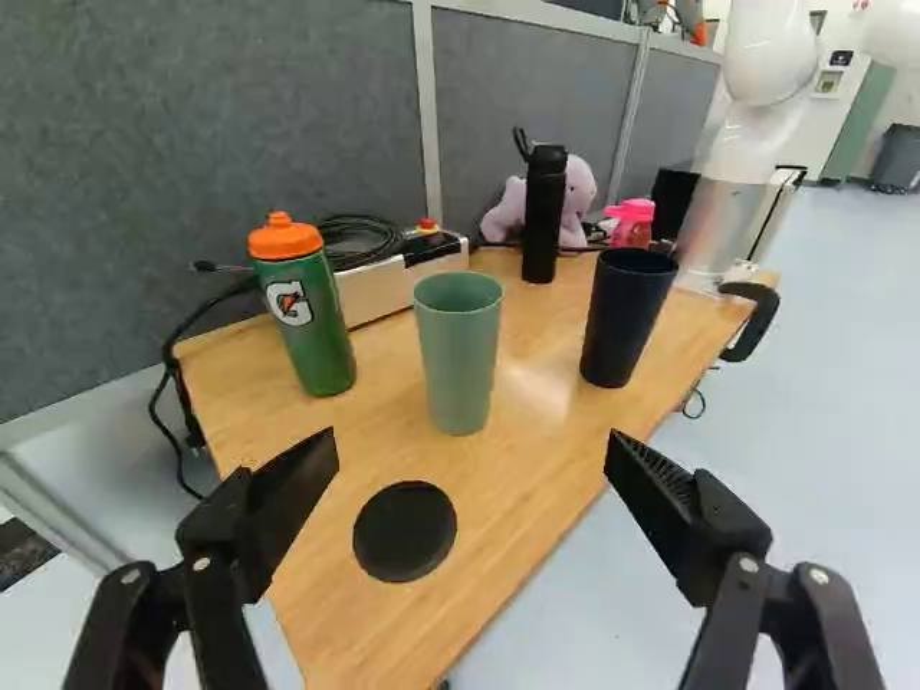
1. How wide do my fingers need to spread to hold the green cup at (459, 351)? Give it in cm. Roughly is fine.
7 cm
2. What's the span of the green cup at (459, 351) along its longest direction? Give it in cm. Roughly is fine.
18 cm
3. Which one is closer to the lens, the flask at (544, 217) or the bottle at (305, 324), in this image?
the bottle
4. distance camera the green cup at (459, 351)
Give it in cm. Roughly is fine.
32 cm
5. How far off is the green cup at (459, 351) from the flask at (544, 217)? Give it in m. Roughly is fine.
0.44 m
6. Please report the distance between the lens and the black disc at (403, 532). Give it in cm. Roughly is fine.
30 cm
